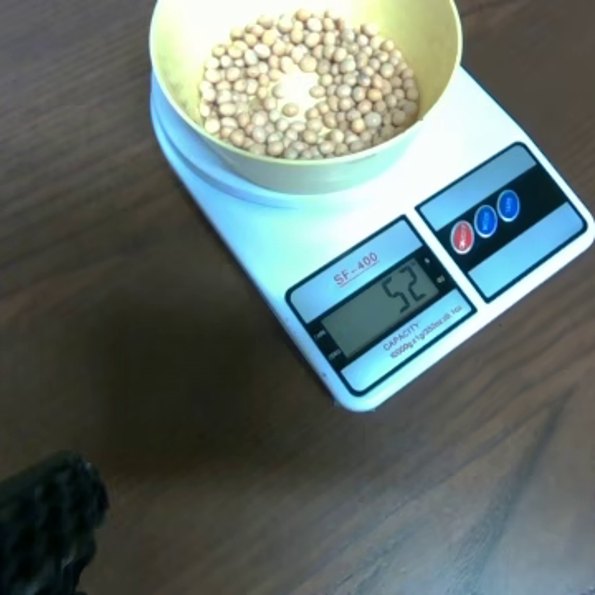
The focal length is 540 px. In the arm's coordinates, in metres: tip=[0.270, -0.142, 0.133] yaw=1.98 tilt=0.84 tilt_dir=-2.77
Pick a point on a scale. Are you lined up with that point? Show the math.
Scale: at (387, 263)
Going straight down, the gripper lands at: (339, 503)
Gap right in the image: about 0.020 m
Gap up in the image: about 0.100 m
Image right, in the arm's axes = (cos(yaw), sin(yaw)) = (cos(1.98), sin(1.98)) = (-0.398, 0.917)
Image up, in the arm's axes = (-sin(yaw), cos(yaw)) = (-0.917, -0.398)
Move = gap right * image right + gap up * image up = 0.020 * (-0.398, 0.917) + 0.100 * (-0.917, -0.398) = (-0.100, -0.021) m
New position = tip + move = (0.270, -0.142) + (-0.100, -0.021) = (0.170, -0.163) m
Length of the move = sqrt((-0.100)^2 + (-0.021)^2) = 0.102 m
Lined up (within 0.02 m)? 0.102 >= 0.02, so no
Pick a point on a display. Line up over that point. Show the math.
Display: at (402, 291)
Going straight down, the gripper lands at: (339, 503)
Gap right in the image: about 0.026 m
Gap up in the image: about 0.088 m
Image right, in the arm's axes = (cos(yaw), sin(yaw)) = (cos(1.98), sin(1.98)) = (-0.398, 0.917)
Image up, in the arm's axes = (-sin(yaw), cos(yaw)) = (-0.917, -0.398)
Move = gap right * image right + gap up * image up = 0.026 * (-0.398, 0.917) + 0.088 * (-0.917, -0.398) = (-0.091, -0.011) m
New position = tip + move = (0.270, -0.142) + (-0.091, -0.011) = (0.179, -0.153) m
Length of the move = sqrt((-0.091)^2 + (-0.011)^2) = 0.092 m
Lined up to begin with (within 0.02 m)? 0.092 >= 0.02, so no
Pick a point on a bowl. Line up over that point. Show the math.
Bowl: at (435, 65)
Going straight down, the gripper lands at: (339, 503)
Gap right in the image: about 0.036 m
Gap up in the image: about 0.169 m
Image right, in the arm's axes = (cos(yaw), sin(yaw)) = (cos(1.98), sin(1.98)) = (-0.398, 0.917)
Image up, in the arm's axes = (-sin(yaw), cos(yaw)) = (-0.917, -0.398)
Move = gap right * image right + gap up * image up = 0.036 * (-0.398, 0.917) + 0.169 * (-0.917, -0.398) = (-0.169, -0.034) m
New position = tip + move = (0.270, -0.142) + (-0.169, -0.034) = (0.101, -0.176) m
Length of the move = sqrt((-0.169)^2 + (-0.034)^2) = 0.172 m
Lined up to begin with (within 0.02 m)? 0.172 >= 0.02, so no
